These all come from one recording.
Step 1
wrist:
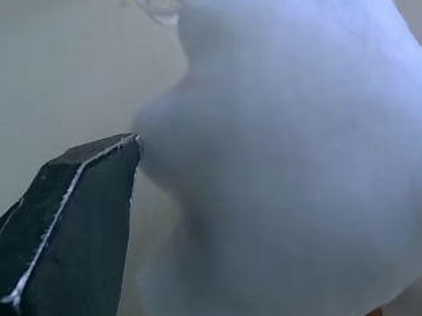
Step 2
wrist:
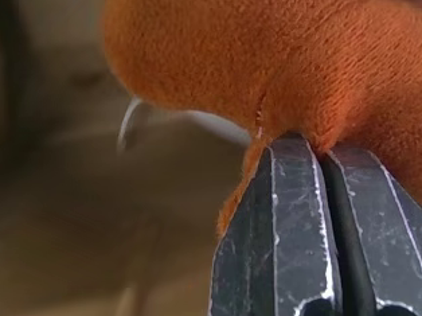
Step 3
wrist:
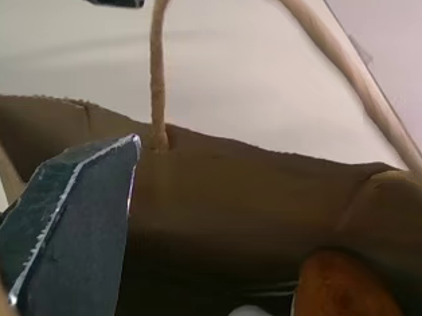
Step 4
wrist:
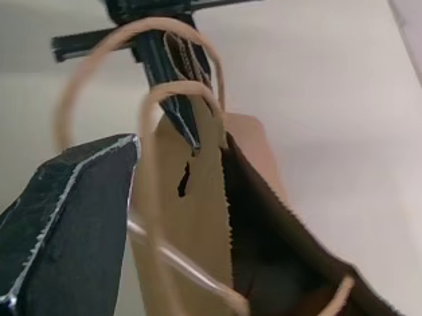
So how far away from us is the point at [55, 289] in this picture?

7.0 cm

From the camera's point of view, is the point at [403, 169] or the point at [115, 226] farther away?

The point at [403, 169]

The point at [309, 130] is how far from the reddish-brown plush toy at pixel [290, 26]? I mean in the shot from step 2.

1.9 cm

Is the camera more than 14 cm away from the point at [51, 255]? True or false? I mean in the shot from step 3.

False

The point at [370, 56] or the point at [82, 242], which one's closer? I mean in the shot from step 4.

The point at [82, 242]

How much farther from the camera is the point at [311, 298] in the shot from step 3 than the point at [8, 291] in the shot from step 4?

14.1 cm

